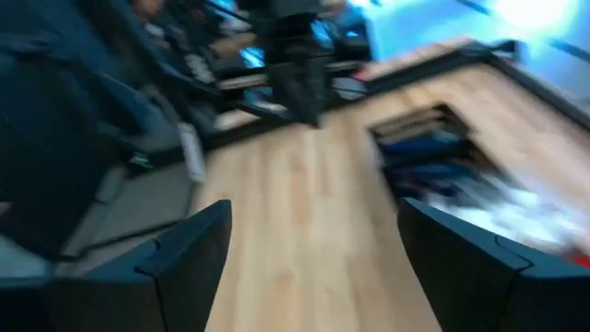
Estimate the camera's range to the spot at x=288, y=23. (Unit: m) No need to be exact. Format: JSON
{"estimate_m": 0.31}
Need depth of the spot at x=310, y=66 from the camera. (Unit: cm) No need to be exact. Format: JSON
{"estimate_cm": 33}
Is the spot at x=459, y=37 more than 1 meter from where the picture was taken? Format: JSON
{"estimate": false}
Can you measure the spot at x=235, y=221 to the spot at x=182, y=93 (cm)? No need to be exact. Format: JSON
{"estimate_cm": 36}
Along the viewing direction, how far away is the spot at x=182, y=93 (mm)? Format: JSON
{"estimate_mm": 737}
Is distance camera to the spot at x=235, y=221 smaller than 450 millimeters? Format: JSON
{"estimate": false}
